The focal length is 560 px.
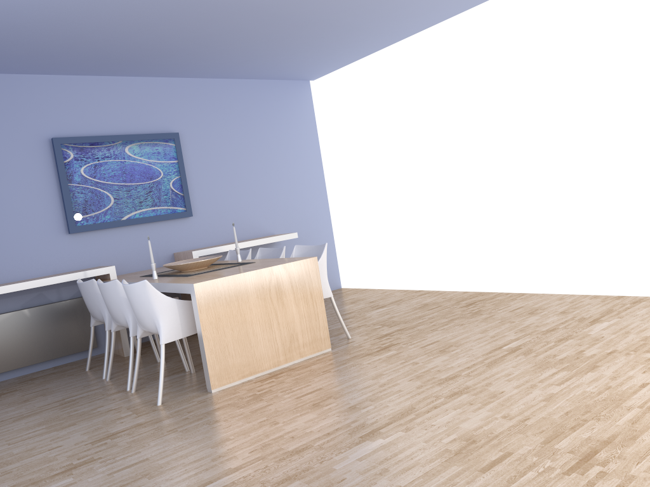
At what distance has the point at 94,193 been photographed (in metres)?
5.42

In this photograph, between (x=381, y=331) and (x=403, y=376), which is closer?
(x=403, y=376)

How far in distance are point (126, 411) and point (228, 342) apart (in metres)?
0.75

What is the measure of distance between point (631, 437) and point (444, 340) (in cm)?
186

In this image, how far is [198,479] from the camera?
2.42m

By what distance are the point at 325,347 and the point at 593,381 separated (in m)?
1.93

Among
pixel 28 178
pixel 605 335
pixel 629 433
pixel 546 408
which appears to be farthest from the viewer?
pixel 28 178

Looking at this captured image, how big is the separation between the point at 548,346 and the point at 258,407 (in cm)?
183

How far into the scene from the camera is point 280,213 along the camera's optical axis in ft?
22.4

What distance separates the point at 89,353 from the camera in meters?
4.84

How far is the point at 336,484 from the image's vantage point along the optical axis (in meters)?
2.19

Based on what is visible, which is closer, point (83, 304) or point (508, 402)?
point (508, 402)

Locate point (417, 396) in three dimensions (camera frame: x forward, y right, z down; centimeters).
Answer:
(299, 49, 82)

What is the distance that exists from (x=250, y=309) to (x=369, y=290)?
10.4 feet

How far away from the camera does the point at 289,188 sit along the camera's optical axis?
22.6 ft

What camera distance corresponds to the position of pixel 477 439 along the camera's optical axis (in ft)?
7.81

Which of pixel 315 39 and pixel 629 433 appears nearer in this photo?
pixel 629 433

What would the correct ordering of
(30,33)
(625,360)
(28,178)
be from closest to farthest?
(625,360) → (30,33) → (28,178)

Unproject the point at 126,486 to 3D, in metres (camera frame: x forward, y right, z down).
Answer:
(2.46, -0.87, 1.06)

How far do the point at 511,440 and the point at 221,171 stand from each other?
15.6ft

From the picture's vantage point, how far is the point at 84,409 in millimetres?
3694

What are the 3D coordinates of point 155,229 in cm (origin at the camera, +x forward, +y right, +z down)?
(585, -176, -15)

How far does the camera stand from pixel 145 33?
4.61m
